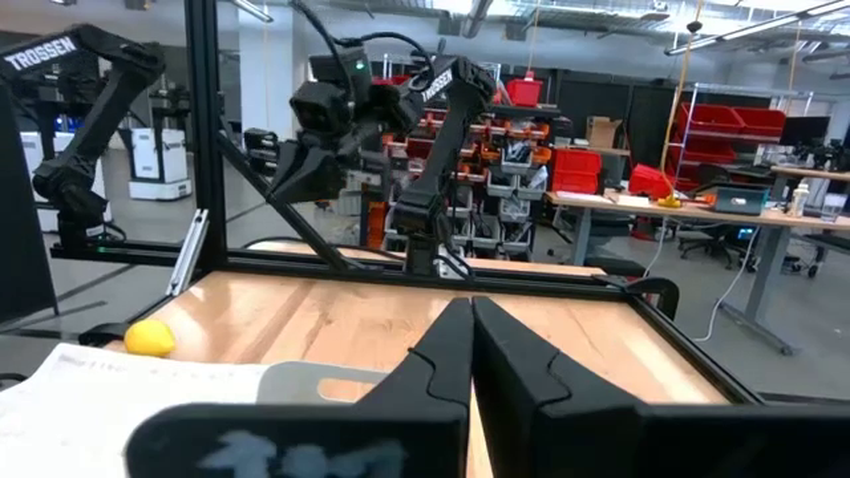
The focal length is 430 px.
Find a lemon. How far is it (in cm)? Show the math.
Position in the image: (149, 337)
Endpoints: (150, 319), (150, 355)
Apparent size = 355 − 319 = 36 px
Actual size ≈ 4.1 cm
Distance = focal length × actual size ÷ apparent size = 430 × 4.1 ÷ 36 = 49.0 cm
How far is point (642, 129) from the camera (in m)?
4.124
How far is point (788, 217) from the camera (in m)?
2.366
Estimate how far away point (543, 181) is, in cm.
228.3
